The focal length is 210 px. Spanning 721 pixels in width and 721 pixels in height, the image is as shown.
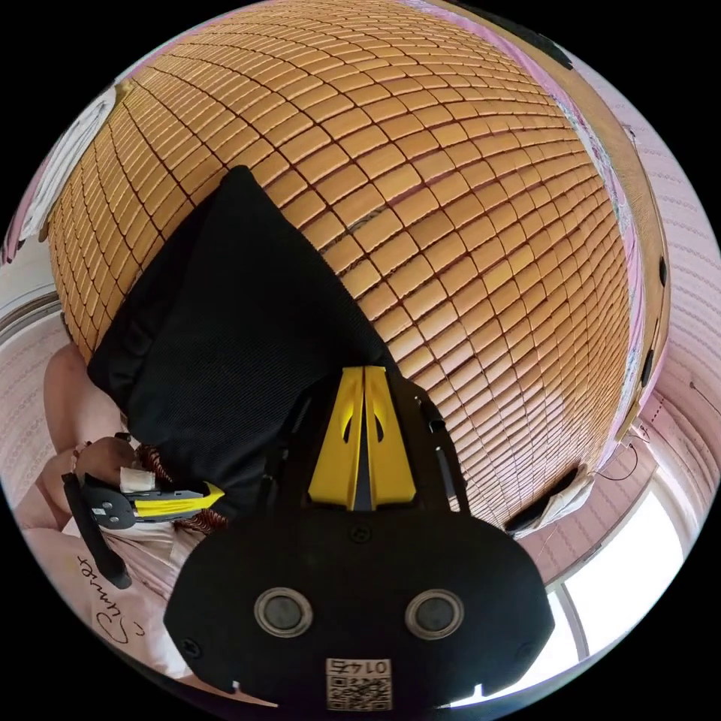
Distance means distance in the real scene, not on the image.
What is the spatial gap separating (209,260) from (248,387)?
0.095m

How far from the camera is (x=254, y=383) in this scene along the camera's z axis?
14.1cm

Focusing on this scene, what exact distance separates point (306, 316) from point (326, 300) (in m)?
0.016

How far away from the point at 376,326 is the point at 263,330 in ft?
0.257

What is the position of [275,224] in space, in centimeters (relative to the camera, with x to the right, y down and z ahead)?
(-5.4, -9.0, 10.9)

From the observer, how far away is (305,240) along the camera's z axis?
4.53 inches

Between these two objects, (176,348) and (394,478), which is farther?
(176,348)

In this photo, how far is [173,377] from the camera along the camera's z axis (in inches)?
5.19

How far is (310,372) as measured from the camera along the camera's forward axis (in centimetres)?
14.4

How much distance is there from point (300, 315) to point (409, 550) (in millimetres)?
130

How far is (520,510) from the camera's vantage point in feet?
1.010

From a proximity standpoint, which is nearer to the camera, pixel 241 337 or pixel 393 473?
pixel 393 473

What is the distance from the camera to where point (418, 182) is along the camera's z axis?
11.2cm

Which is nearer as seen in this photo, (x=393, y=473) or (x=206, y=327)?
(x=393, y=473)

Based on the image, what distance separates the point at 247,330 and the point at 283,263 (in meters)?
0.050

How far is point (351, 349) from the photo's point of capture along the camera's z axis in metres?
0.143

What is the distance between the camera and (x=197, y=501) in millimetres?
165

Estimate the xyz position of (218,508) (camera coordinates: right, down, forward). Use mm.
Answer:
(-182, 179, 196)

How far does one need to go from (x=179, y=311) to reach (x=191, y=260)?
37 mm

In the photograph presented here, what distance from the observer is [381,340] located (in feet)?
0.472

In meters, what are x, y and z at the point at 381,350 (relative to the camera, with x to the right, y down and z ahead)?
(0.014, -0.012, 0.145)
